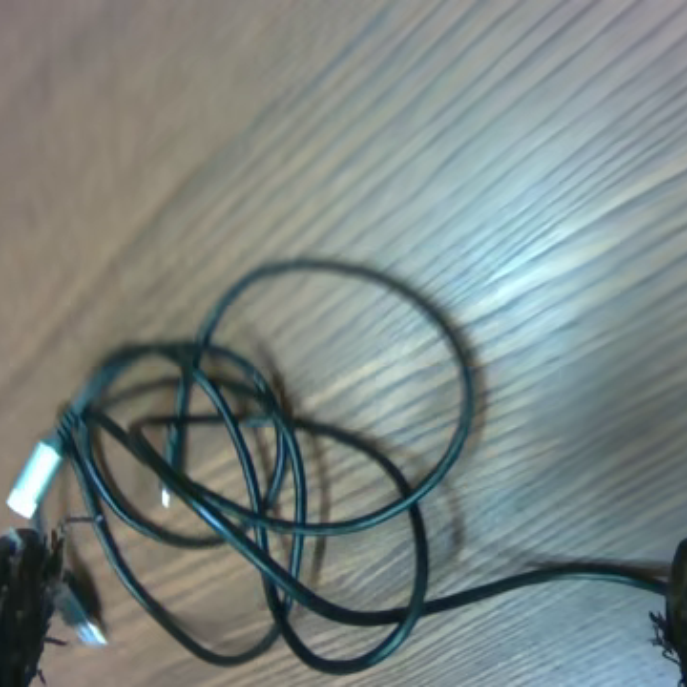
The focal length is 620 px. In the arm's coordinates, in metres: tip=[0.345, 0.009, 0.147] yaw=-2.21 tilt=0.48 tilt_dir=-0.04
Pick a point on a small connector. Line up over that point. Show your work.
Small connector: pixel (35, 479)
Where the gripper would land: (485, 416)
Gap right in the image: about -0.160 m
Gap up in the image: about -0.024 m
Image right, in the arm's axes = (cos(yaw), sin(yaw)) = (cos(-2.21), sin(-2.21)) = (-0.597, -0.803)
Image up, in the arm's axes = (-sin(yaw), cos(yaw)) = (0.803, -0.597)
Move = gap right * image right + gap up * image up = -0.160 * (-0.597, -0.803) + (-0.024) * (0.803, -0.597) = (0.076, 0.143) m
New position = tip + move = (0.345, 0.009) + (0.076, 0.143) = (0.421, 0.152) m
Distance to move = sqrt(0.076^2 + 0.143^2) = 0.162 m
Lined up before moving (within 0.02 m)? 0.162 >= 0.02, so no
